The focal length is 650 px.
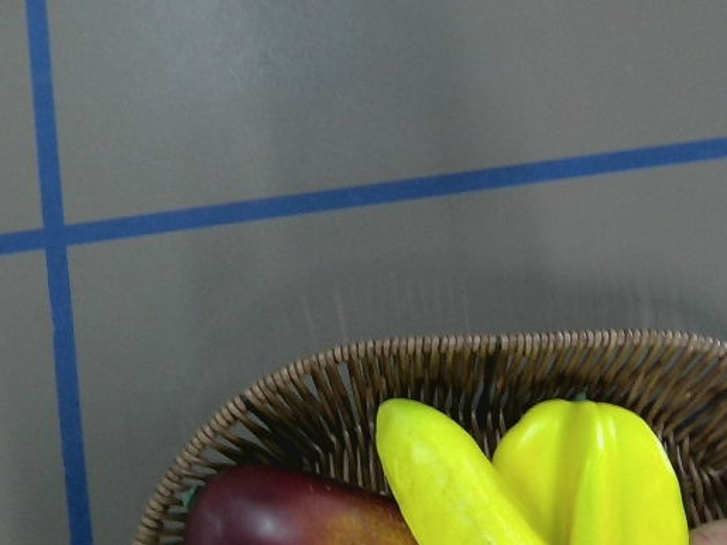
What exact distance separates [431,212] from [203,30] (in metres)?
0.14

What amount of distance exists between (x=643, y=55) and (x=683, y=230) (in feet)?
0.29

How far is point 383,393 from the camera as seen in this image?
281mm

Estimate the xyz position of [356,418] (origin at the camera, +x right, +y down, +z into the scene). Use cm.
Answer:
(-0.3, 6.5, 29.0)

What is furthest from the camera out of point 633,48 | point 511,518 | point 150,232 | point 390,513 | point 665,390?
point 633,48

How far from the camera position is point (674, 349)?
0.27 meters

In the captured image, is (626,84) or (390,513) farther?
(626,84)

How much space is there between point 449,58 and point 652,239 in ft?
0.43

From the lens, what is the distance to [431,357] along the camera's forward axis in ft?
0.87

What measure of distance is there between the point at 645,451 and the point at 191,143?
238 mm

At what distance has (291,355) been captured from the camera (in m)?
0.30

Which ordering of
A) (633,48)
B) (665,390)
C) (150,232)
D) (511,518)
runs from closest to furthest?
(511,518) → (665,390) → (150,232) → (633,48)

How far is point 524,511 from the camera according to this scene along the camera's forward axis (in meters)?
0.23

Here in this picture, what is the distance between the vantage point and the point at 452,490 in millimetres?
227

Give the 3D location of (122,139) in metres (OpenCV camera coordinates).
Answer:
(-0.117, -0.064, 0.311)

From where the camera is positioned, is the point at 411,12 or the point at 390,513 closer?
the point at 390,513

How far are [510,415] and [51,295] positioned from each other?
21.9 cm

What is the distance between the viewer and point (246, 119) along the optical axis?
0.32 m

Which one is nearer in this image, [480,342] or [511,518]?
[511,518]

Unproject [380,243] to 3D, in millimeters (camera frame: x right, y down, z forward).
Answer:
(8, -14, 311)

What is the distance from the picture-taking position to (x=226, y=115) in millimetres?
315

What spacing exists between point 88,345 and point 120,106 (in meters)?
0.12

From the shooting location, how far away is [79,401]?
297 millimetres
